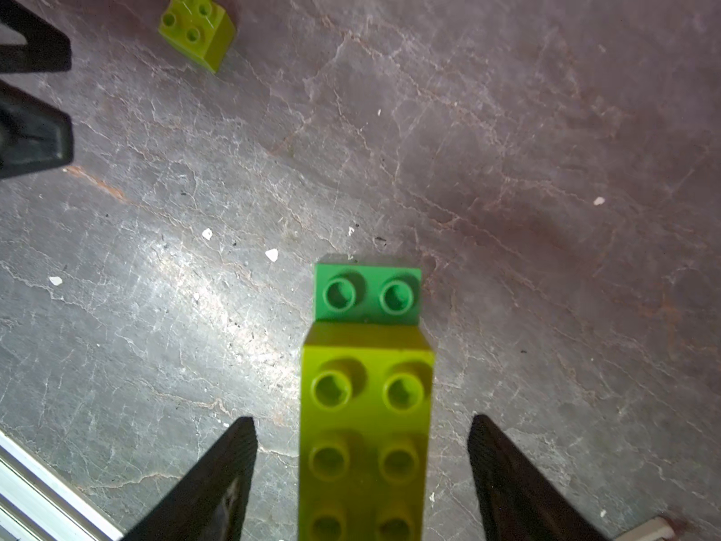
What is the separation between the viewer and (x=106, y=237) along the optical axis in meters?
0.218

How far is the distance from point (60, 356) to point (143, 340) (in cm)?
6.4

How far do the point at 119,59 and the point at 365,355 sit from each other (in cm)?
26.3

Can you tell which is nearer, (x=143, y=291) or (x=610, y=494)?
(x=143, y=291)

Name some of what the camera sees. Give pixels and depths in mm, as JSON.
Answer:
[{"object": "lime oblong brick", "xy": [369, 468], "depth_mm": 72}, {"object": "loose lime square brick", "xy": [197, 33], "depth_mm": 186}]

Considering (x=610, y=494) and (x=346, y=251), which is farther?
(x=610, y=494)

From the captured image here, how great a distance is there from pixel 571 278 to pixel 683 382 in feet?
0.398

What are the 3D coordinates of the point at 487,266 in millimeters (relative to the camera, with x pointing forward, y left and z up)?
(226, -94, 3)

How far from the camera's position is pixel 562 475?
9.71 inches

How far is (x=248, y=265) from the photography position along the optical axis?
0.730 feet

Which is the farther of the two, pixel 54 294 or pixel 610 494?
pixel 610 494

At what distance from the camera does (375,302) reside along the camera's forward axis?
3.44 inches

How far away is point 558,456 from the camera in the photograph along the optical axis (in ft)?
0.803

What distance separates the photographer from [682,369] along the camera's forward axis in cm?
23.8

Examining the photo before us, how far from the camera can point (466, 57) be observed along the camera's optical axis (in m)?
0.209

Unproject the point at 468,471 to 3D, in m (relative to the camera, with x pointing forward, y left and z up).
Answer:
(0.245, -0.086, -0.149)

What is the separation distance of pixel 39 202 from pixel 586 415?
1.425 feet

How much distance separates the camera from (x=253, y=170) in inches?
8.46
